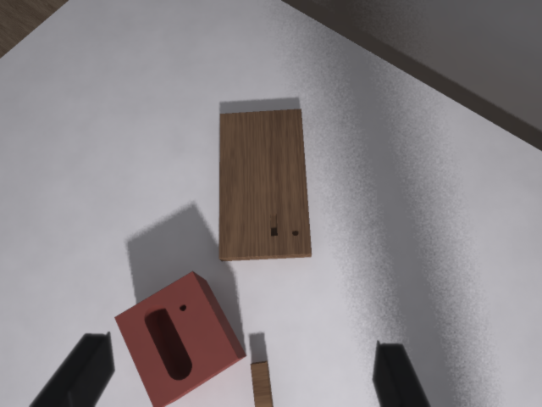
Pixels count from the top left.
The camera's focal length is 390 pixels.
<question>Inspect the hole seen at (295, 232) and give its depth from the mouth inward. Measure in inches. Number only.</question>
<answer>0.2</answer>
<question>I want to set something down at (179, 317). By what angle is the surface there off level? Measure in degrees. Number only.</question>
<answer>0</answer>
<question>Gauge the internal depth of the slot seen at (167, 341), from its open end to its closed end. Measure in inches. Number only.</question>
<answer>1.5</answer>
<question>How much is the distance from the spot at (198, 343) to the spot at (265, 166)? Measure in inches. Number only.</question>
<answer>8.8</answer>
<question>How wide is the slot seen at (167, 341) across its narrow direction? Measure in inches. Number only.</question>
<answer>1.0</answer>
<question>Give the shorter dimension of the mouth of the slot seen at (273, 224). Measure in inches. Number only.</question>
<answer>0.3</answer>
